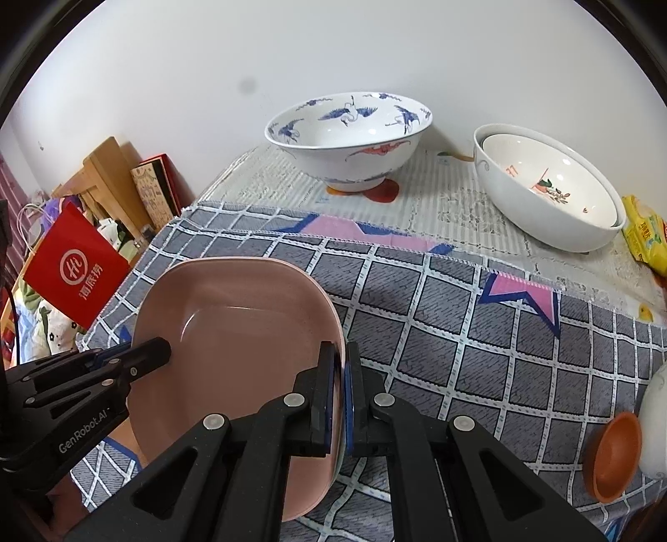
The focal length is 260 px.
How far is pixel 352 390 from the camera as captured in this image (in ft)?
0.273

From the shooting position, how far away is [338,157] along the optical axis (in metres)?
0.198

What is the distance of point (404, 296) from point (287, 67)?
0.360 m

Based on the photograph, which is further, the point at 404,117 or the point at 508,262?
the point at 404,117

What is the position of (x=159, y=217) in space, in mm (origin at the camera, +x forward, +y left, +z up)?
(578, 504, 189)

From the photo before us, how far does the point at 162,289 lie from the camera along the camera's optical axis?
0.142 metres

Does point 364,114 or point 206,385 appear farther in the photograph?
point 364,114

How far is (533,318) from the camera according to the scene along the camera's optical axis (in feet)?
0.514

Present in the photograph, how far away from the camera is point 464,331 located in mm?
165

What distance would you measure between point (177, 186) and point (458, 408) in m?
0.735

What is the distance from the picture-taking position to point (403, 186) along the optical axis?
0.270 metres

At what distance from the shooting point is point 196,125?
0.389 metres

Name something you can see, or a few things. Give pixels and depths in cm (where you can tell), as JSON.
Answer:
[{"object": "white bowl", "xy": [657, 421]}, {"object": "blue-crane bowl", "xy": [348, 138], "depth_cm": 30.4}, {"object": "small brown dish", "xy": [613, 455]}]

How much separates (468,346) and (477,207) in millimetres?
159

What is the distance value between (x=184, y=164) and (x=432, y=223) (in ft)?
1.876

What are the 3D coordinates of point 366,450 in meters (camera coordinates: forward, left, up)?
(0.063, -0.008, -0.048)

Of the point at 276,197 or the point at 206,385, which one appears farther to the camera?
the point at 276,197

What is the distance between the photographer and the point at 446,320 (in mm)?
170
